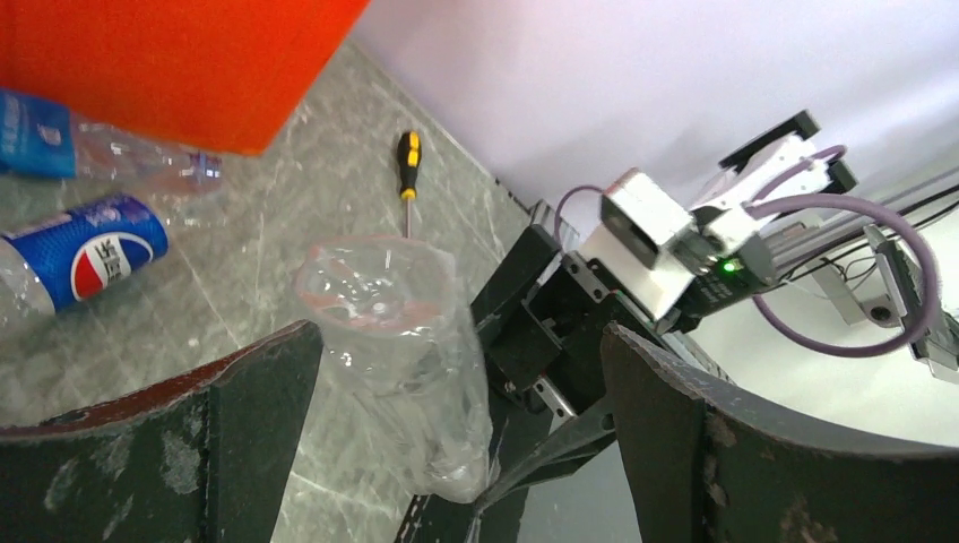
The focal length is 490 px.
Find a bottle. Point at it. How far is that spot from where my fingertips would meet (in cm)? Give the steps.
Where the fingertips would meet: pixel (458, 332), depth ~ 14.9 cm
Bottle: pixel (71, 253), depth ~ 29.4 cm
Forward = object depth - fingertip depth = 29.4 - 14.9 = 14.5 cm
Right of the fingertips ~ -24.2 cm
Down from the fingertips ~ -3.0 cm
Distance = sqrt(forward**2 + right**2 + down**2) = sqrt(14.5**2 + (-24.2)**2 + (-3.0)**2) = 28.4 cm
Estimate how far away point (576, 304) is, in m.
0.292
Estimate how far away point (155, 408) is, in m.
0.079
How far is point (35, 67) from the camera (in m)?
0.345
